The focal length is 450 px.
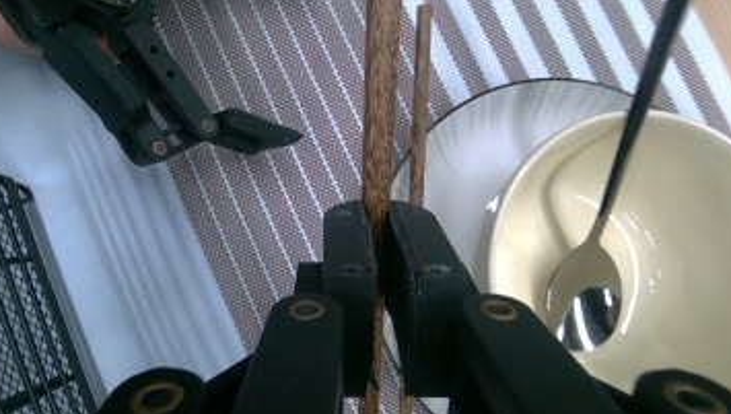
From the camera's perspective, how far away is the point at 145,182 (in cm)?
22.7

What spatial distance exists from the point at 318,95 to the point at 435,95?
0.063 m

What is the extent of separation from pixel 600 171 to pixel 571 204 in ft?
0.068

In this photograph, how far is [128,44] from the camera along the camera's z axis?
0.161 metres

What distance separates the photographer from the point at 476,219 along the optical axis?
0.231 meters

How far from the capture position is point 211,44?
0.782 feet

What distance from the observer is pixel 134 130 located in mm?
158

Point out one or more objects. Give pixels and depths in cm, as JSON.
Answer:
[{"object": "cream bowl", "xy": [697, 244], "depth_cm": 20.4}, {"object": "spoon", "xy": [587, 285], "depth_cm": 19.8}, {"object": "white plate", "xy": [464, 134], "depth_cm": 22.4}]

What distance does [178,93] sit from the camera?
17.0cm

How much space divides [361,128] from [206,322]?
0.128 meters

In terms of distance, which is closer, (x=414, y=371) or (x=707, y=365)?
(x=414, y=371)

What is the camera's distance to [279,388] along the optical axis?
54mm

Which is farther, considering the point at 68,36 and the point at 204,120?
the point at 204,120

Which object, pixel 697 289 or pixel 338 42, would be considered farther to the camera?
pixel 338 42

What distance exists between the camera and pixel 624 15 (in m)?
0.260

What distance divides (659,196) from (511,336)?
0.181m

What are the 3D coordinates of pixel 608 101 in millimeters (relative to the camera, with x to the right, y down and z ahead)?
(117, -51, 224)

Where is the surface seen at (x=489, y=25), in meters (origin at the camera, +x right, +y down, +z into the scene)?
(0.068, -0.100, 0.253)
